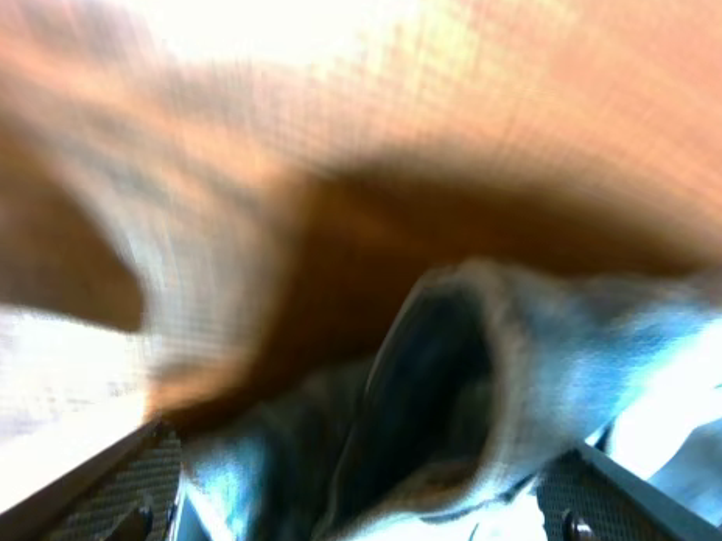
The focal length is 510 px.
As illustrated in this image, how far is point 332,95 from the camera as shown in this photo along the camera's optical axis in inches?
3.63

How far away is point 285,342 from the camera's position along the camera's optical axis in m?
0.125

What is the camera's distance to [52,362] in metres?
0.099

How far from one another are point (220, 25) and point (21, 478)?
0.348 ft

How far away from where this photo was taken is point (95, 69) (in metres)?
0.073

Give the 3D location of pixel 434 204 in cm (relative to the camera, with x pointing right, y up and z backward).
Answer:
(1.8, 1.6, -12.0)

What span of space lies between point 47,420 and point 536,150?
127mm

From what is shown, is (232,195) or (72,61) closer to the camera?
(72,61)

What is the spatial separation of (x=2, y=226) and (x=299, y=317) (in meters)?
0.063

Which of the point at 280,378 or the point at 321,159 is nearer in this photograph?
the point at 321,159

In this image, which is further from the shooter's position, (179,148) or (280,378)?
(280,378)

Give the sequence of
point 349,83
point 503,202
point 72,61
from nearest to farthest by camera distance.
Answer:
point 72,61, point 349,83, point 503,202

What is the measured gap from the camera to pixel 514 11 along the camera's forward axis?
99 millimetres

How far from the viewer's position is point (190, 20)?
0.075 metres

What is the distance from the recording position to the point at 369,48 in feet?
0.297

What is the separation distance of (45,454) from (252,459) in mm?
45

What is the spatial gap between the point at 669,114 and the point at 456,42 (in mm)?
82

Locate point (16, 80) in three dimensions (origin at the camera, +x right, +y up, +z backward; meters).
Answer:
(-0.048, 0.027, -0.070)

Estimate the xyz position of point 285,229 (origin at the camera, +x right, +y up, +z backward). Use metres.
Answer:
(-0.016, 0.009, -0.105)

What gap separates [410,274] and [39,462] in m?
0.096

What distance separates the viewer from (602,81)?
0.122 m

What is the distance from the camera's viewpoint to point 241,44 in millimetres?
80

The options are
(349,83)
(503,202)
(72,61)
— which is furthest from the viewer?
(503,202)
